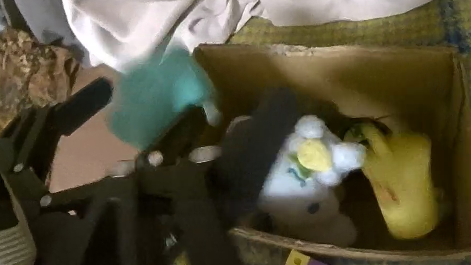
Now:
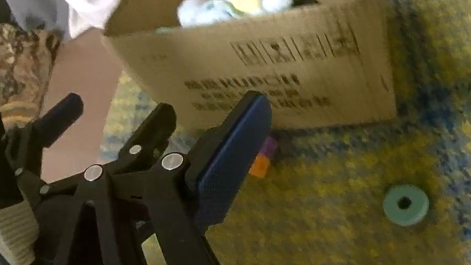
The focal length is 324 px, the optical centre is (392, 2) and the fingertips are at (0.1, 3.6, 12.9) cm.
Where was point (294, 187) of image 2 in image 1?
out of view
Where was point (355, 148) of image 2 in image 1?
out of view
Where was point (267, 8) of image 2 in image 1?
[340, 166]
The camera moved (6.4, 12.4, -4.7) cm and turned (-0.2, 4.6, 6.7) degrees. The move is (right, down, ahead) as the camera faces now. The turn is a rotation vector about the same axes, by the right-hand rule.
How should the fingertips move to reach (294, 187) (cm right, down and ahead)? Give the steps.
Match in image 1: out of view, so can't triangulate
Estimated depth ≈ 23.9 cm
Right of the camera ≈ -8.5 cm
Down from the camera ≈ 16.0 cm
Offset = (right, down, depth) - fingertips = (-8.5, 16.0, 23.9) - (0.1, 3.6, 12.9) = (-8.6, 12.4, 11.0) cm
Would the fingertips close on that exact spot? no
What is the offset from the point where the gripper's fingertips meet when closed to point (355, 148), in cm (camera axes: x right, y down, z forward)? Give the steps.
Match in image 1: out of view, so can't triangulate
Estimated depth ≈ 26.4 cm
Right of the camera ≈ -3.3 cm
Down from the camera ≈ 12.9 cm
Offset = (right, down, depth) - fingertips = (-3.3, 12.9, 26.4) - (0.1, 3.6, 12.9) = (-3.4, 9.3, 13.5) cm
Would the fingertips close on that exact spot? no
